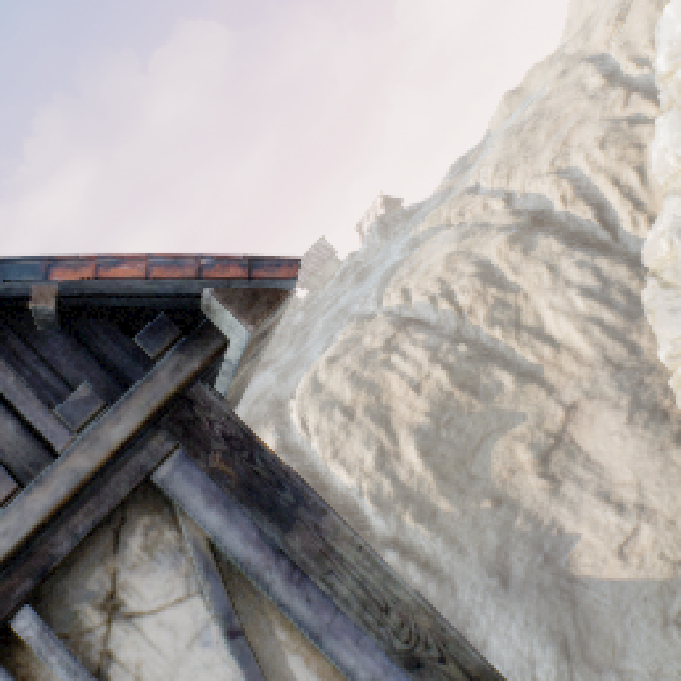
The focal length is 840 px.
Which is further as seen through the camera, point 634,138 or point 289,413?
point 289,413

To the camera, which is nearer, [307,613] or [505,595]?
[307,613]

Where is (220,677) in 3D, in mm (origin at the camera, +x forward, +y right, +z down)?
(3204, -454, 1202)

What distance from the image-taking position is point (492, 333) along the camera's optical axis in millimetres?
38441

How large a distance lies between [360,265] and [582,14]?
1169 inches

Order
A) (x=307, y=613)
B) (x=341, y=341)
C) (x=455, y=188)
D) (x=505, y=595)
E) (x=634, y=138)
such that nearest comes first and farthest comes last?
(x=307, y=613) < (x=505, y=595) < (x=634, y=138) < (x=341, y=341) < (x=455, y=188)

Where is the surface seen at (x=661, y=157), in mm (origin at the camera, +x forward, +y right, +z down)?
(32436, 12027, -7147)

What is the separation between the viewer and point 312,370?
49001 mm

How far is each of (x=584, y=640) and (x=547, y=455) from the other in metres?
7.74

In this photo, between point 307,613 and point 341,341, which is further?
point 341,341

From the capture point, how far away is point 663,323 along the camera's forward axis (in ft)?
101

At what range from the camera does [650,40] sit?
43.2 m

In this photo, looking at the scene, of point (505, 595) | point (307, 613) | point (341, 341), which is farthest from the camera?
point (341, 341)

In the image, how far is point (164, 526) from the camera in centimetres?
330

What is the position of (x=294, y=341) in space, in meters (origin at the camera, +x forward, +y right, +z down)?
(67.28, -3.93, -0.26)

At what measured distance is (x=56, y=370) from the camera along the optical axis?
321 centimetres

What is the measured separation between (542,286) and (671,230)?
665 cm

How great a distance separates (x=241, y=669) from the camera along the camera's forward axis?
3.21 m

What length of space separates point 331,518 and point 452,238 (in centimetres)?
4624

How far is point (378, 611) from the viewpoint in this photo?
3.41 meters

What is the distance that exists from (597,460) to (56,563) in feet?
92.7

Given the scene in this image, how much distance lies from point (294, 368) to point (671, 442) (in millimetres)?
33177

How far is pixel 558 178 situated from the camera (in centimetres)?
4189
